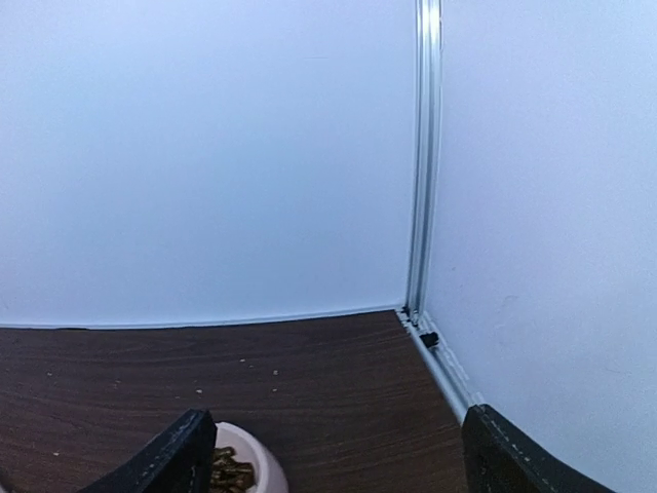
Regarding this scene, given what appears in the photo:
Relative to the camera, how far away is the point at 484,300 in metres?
0.438

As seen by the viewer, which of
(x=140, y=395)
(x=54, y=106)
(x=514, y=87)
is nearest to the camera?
(x=514, y=87)

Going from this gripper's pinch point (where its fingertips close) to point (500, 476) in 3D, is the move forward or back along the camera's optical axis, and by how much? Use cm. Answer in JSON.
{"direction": "back", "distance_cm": 2.4}

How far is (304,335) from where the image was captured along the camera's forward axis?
1.791ft

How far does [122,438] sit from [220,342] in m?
0.223

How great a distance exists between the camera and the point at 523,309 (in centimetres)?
35.3

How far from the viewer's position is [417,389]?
42.9 centimetres

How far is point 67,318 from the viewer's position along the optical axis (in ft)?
1.813

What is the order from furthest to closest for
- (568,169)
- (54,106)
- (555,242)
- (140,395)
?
(54,106) → (140,395) → (555,242) → (568,169)

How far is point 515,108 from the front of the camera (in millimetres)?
340

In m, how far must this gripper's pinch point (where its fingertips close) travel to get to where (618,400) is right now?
0.275

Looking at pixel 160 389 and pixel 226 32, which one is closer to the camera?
pixel 160 389

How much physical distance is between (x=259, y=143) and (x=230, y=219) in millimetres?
131

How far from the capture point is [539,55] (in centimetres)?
28.2

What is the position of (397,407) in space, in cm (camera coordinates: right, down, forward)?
(8.0, 20.5, 40.1)

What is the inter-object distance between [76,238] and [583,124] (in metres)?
0.743

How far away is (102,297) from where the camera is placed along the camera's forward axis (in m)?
0.555

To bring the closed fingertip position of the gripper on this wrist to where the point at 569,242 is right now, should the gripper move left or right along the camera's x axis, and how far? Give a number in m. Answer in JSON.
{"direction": "right", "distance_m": 0.221}

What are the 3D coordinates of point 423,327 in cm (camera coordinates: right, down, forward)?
(16.1, 14.9, 60.0)

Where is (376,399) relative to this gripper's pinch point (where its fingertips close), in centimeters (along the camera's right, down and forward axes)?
(5.3, 14.4, 32.4)

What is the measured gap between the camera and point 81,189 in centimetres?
48.3

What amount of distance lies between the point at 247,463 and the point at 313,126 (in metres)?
0.461

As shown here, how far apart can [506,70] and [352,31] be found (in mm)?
248

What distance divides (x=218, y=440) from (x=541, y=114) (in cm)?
47.9

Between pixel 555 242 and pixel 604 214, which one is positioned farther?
pixel 555 242

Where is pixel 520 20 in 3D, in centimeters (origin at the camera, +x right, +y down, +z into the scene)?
(21.1, -25.2, 29.7)

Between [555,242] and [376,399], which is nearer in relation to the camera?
[555,242]
